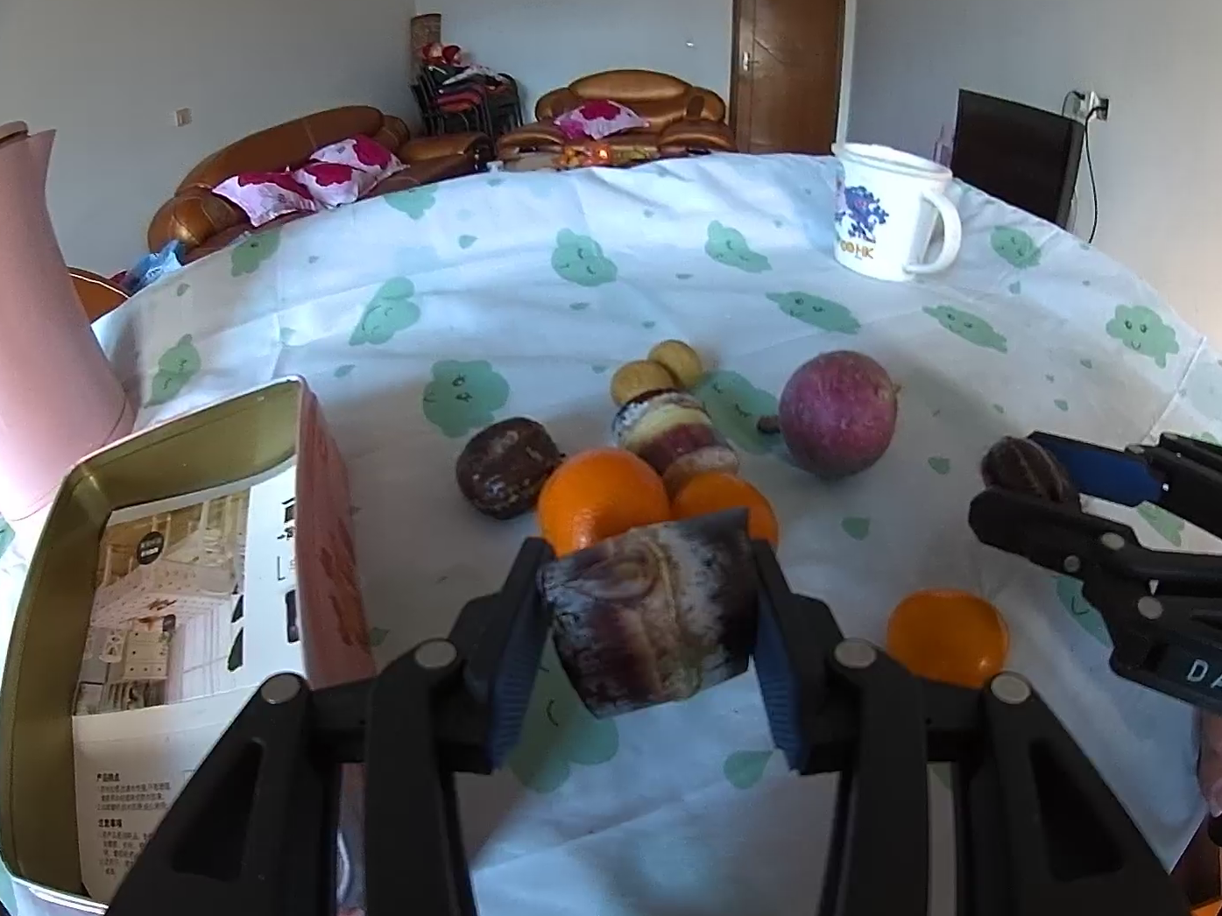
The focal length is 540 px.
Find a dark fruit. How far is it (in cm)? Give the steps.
Location: (509, 468)
Opposite edges: (477, 511), (535, 420)
Apparent size = √((535 − 477)² + (511 − 420)²) = 108 px
Real size ≈ 4.0 cm
Distance = focal length × real size / apparent size = 540 × 4.0 / 108 = 20.0 cm
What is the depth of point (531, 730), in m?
0.13
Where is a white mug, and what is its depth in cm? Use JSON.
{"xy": [890, 222], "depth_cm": 35.3}
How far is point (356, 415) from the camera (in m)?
0.24
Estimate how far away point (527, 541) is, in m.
0.11
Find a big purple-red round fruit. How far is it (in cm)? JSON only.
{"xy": [837, 415], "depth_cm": 18.5}
